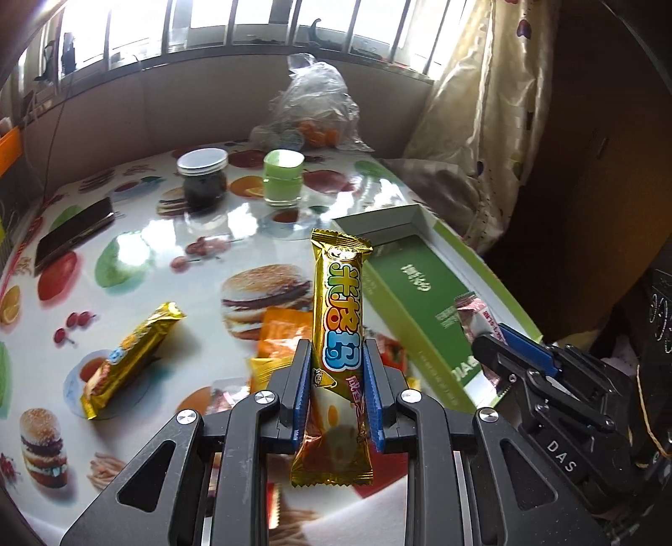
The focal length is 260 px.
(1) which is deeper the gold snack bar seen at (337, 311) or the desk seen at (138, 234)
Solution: desk
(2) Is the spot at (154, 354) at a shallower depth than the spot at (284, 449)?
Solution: no
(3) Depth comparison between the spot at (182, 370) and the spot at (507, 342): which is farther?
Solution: spot at (182, 370)
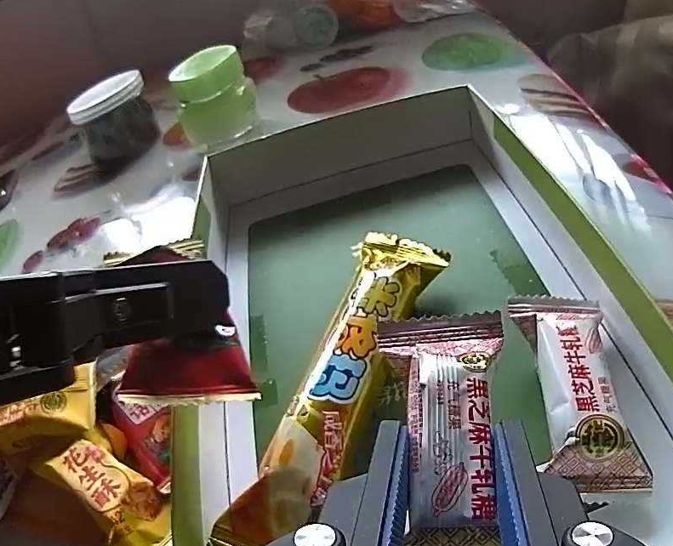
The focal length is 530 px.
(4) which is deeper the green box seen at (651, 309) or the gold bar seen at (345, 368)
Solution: gold bar
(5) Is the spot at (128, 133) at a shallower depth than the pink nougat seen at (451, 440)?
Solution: no
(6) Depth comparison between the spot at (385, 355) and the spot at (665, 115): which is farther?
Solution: spot at (665, 115)
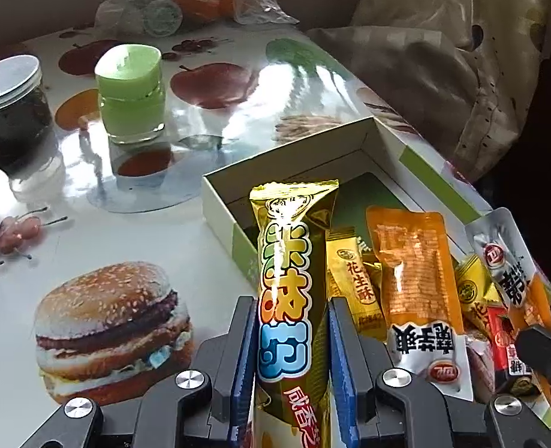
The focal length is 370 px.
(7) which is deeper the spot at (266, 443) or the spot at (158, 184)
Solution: spot at (158, 184)
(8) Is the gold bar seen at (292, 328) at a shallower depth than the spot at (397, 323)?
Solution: yes
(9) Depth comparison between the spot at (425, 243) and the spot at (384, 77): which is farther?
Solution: spot at (384, 77)
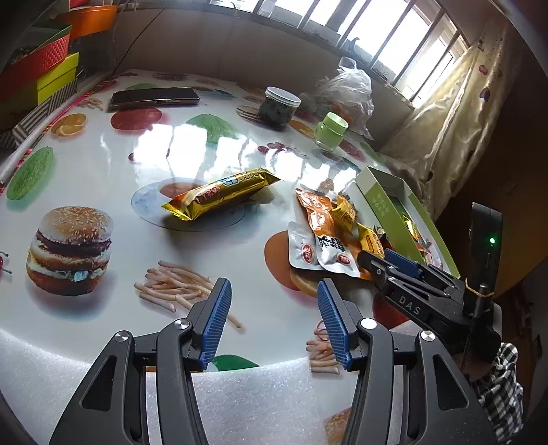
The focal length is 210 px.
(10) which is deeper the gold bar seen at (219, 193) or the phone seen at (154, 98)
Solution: phone
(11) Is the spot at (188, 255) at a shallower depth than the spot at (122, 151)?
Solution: yes
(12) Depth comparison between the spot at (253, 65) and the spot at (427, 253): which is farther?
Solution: spot at (253, 65)
